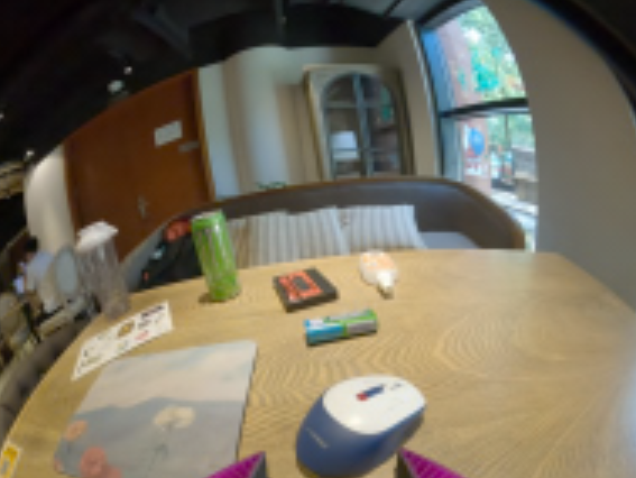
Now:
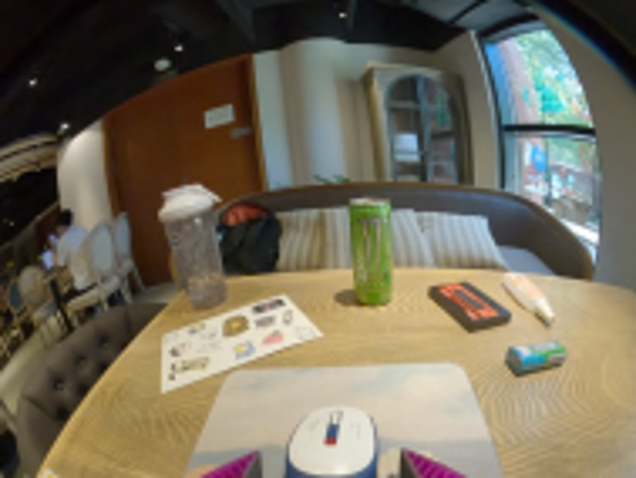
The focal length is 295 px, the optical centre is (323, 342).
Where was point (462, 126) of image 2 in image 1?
[401, 118]
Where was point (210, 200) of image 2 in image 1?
[108, 234]
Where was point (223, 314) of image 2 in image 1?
[123, 321]
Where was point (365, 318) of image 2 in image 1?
[209, 311]
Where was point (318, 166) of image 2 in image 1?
[260, 173]
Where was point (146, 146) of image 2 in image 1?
[102, 168]
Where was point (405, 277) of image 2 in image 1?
[267, 272]
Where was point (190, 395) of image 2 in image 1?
[84, 380]
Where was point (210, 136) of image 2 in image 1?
[160, 153]
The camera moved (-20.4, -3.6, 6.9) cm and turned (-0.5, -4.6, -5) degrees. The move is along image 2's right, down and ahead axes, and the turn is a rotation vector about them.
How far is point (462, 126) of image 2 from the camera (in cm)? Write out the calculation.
Match in image 1: (401, 118)
Lens distortion: too large to triangulate
Estimated depth ≈ 187.6 cm
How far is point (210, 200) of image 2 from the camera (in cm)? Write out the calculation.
Match in image 1: (108, 234)
Lens distortion: too large to triangulate
Estimated depth ≈ 41.6 cm
